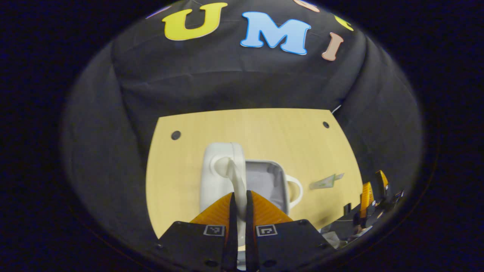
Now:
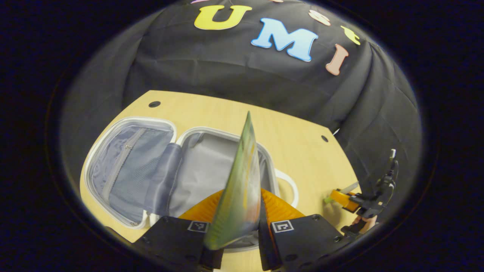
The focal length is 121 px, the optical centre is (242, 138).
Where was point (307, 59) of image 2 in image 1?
[303, 52]
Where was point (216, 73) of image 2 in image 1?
[215, 82]
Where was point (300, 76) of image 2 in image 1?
[297, 69]
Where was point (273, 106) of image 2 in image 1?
[276, 100]
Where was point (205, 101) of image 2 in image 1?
[219, 117]
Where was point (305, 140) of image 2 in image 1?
[309, 134]
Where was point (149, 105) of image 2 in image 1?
[172, 137]
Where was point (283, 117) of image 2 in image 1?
[288, 113]
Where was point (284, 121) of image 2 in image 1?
[290, 117]
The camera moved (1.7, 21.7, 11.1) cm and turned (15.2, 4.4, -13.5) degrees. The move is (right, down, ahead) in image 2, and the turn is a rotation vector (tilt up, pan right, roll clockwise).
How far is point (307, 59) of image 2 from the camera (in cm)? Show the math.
Same point in image 1: (303, 52)
Lens distortion: too large to triangulate
Estimated depth: about 52.0 cm
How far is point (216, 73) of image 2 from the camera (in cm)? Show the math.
Same point in image 1: (215, 82)
Lens distortion: too large to triangulate
Estimated depth: about 64.2 cm
